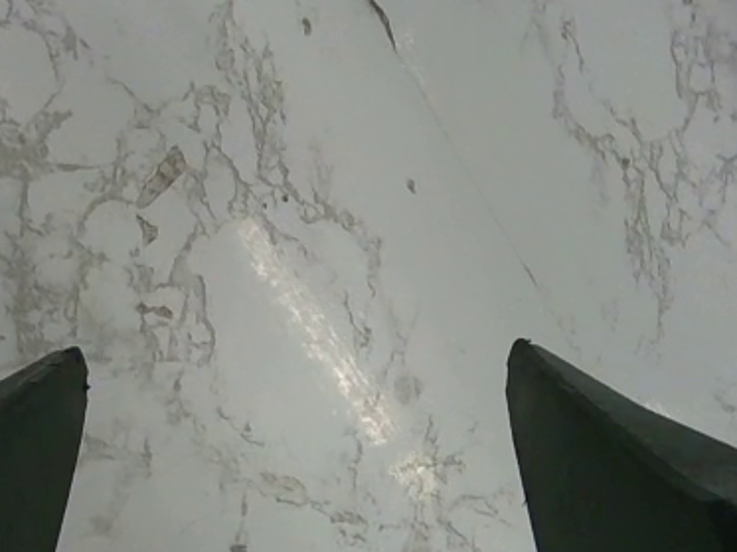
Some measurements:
Range to the spot at pixel x=358, y=133 in centimetres? Reply in plain English. 32 cm or so.
Which has the larger depth value, the spot at pixel x=8, y=68 or the spot at pixel x=682, y=420? Reply in plain English. The spot at pixel x=682, y=420, it's more distant.
Estimate depth: the spot at pixel x=443, y=204. Report lengths in centimetres. Reply in plain English. The camera is 34 cm from the spot at pixel x=443, y=204.
Tell me whether the spot at pixel x=487, y=10 is closer to the camera than the spot at pixel x=236, y=513. (yes/no) No
What's the spatial distance between the spot at pixel x=473, y=511 and the spot at pixel x=236, y=513 in centimetres? Reply in plain English. 11 cm
Find the distance between the spot at pixel x=8, y=68 and the spot at pixel x=358, y=133. Report lengths in centimetres. Reply in plain English. The distance is about 14 cm.
From the camera, how far is the spot at pixel x=473, y=511 in centimetres? Reply in plain English. I'd say 35 cm.
